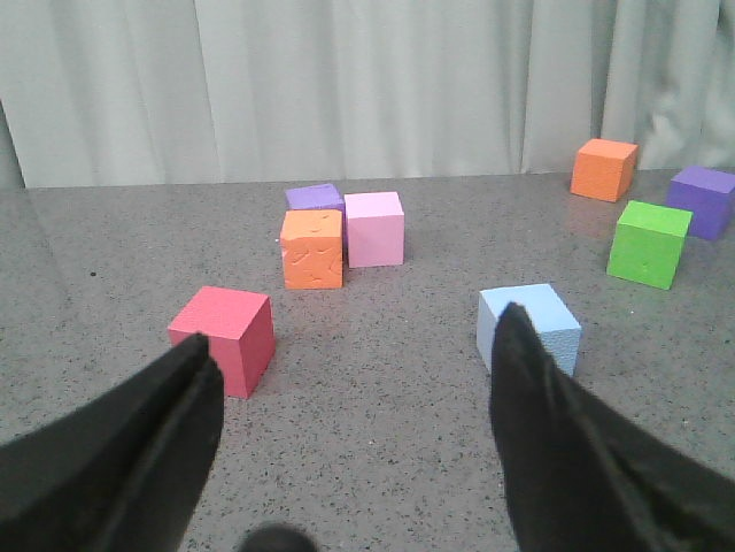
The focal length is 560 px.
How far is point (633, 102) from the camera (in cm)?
77.9
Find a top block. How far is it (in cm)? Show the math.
Pixel: (605, 161)
Opposite edges: (598, 198), (609, 140)
Size in pixels = sqrt((609 - 598)^2 + (198 - 140)^2) = 59 px
True size ≈ 7.9 cm
Depth = focal length * true size / size in pixels = 560 * 7.9 / 59 = 75.0 cm
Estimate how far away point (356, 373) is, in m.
0.47
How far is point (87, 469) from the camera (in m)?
0.07
